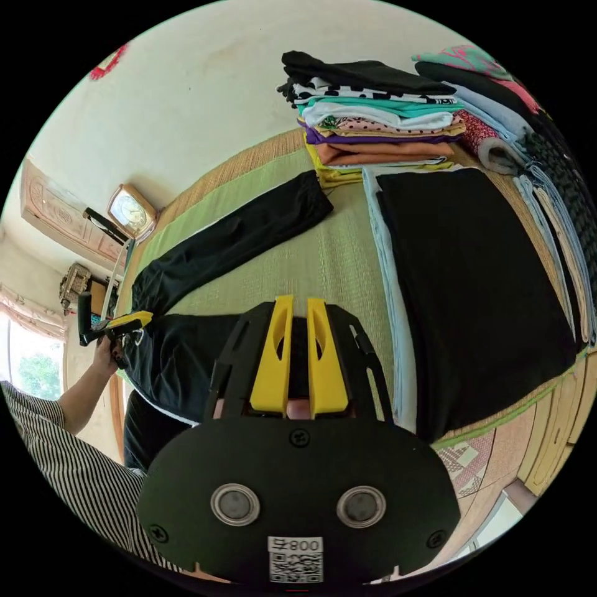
Operator: Is the point at <277, 370> nearer to the camera than the point at <337, 175>, or the other way round?
(1) the point at <277, 370>
(2) the point at <337, 175>
Robot: (1)
Operator: Camera distance of the point at <144, 272>?
(1) 1.074 m
(2) 0.522 m
Robot: (2)
Operator: what is distance of the point at <370, 309> to the camera
(1) 1.064 m
(2) 0.484 m
(3) 0.220 m
Robot: (3)
Operator: Range to the point at <310, 209>?
(1) 0.289 m
(2) 2.526 m
(3) 1.226 m
(4) 0.595 m
Robot: (1)
